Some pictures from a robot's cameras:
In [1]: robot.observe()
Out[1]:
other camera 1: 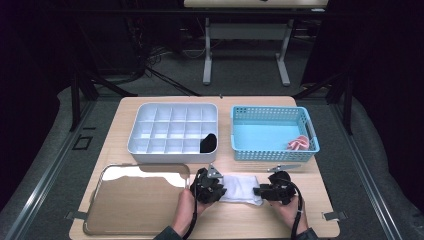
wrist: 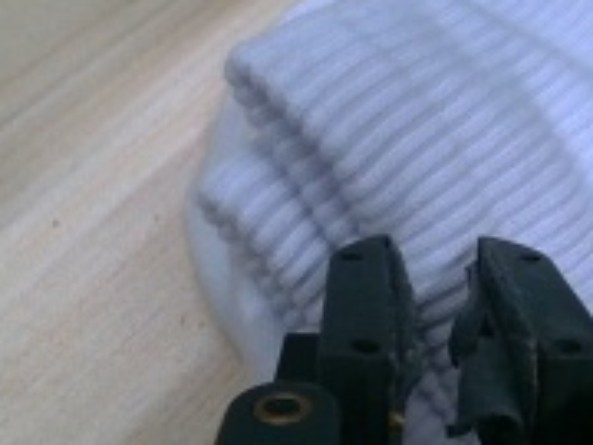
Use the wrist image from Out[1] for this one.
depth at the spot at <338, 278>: 86 mm
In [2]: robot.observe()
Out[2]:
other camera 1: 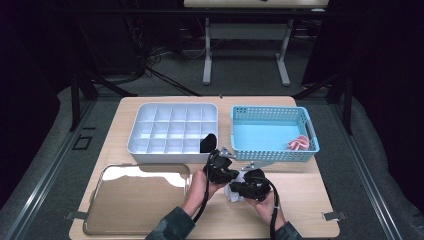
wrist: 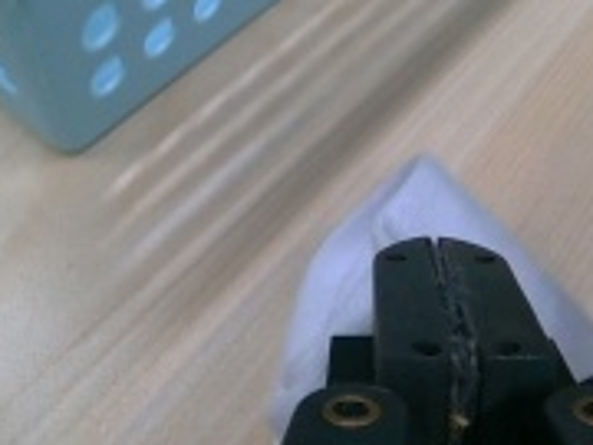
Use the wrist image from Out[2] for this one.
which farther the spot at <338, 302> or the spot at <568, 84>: The spot at <568, 84>
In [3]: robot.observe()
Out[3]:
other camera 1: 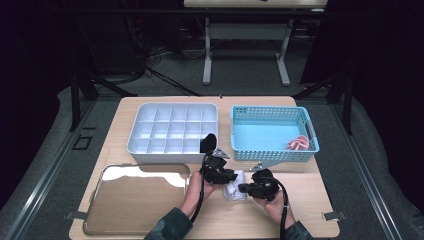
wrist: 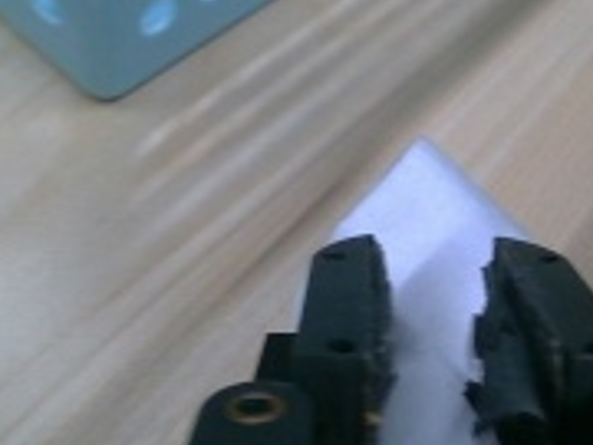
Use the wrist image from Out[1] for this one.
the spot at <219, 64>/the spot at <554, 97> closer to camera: The spot at <554, 97>
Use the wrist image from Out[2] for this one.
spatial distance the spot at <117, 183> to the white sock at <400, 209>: 66 mm
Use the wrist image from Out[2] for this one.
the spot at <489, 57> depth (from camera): 201 mm
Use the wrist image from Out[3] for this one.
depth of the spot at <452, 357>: 91 mm
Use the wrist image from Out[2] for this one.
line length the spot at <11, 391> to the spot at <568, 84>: 162 mm
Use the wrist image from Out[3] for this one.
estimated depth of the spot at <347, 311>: 80 mm
